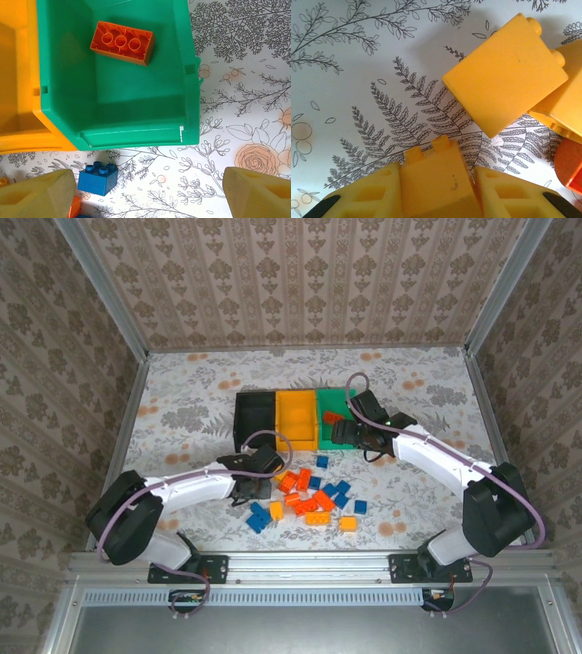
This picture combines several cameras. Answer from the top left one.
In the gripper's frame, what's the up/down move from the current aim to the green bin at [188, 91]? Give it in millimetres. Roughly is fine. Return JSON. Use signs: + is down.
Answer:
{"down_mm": -33}
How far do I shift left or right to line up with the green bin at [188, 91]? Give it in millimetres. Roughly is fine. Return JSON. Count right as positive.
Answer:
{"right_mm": 27}
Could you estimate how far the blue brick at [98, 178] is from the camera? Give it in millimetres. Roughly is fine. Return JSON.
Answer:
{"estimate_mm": 178}
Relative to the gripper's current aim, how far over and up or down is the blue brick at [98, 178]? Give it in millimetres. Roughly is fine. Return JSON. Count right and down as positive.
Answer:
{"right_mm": -50, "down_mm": 68}
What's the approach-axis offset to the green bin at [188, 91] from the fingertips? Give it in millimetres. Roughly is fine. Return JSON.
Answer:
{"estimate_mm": 41}
